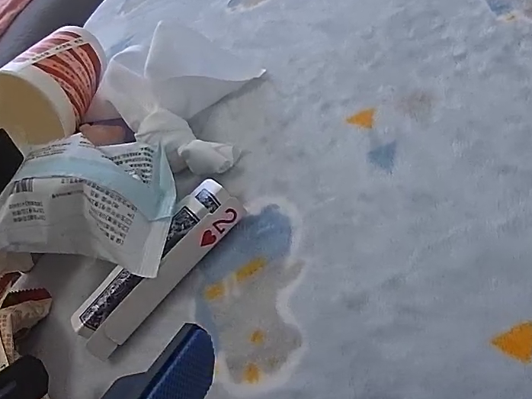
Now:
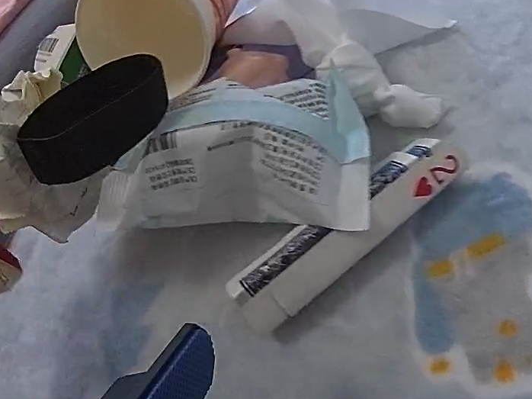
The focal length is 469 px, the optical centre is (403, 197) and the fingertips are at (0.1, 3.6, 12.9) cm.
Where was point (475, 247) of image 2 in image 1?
[242, 270]
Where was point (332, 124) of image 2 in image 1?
[154, 183]
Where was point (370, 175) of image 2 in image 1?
[169, 225]
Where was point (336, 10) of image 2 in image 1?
[152, 83]
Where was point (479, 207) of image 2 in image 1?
[249, 237]
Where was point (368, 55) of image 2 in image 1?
[175, 118]
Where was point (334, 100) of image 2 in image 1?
[160, 161]
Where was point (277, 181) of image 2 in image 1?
[98, 229]
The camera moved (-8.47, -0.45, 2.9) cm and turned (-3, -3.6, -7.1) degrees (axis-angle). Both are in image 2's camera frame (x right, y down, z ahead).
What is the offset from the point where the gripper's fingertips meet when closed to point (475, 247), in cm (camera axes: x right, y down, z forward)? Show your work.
Match in image 1: (242, 270)
Lens distortion: small
Without the rotation = (242, 270) rotated by (3, 3.6, 7.1) degrees = (269, 226)
Shift in x = 269 - 475 = -206 px
Pixels from centre = 269 - 403 = -134 px
Depth = (focal length × move right - pixels from centre × move ahead) / shift = (469 × (-8.47) - (-134) × 2.9) / (-206) = (-3972.43 - (-388.6)) / (-206) = -3583.83 / (-206) = 17.4 cm
Right of the camera = (x - centre x) × depth / focal length = (475 - 403) × 17.4 / 469 = 2.7 cm
Down from the camera = (y - centre y) × depth / focal length = (247 - 197) × 17.4 / 469 = 1.9 cm
From the fingertips = (right, down, depth) - fingertips = (2.7, 1.9, 17.4) - (0.1, 3.6, 12.9) = (2.6, -1.7, 4.5) cm
Between the fingers? no
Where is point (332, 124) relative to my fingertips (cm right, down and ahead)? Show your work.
Match in image 1: (154, 183)
Lens distortion: too large to triangulate
Depth ≈ 16.4 cm
Right of the camera = (x - centre x) × depth / focal length = (332 - 403) × 16.4 / 469 = -2.5 cm
Down from the camera = (y - centre y) × depth / focal length = (124 - 197) × 16.4 / 469 = -2.6 cm
From the fingertips = (right, down, depth) - fingertips = (-2.5, -2.6, 16.4) - (0.1, 3.6, 12.9) = (-2.6, -6.2, 3.5) cm
Between the fingers? no
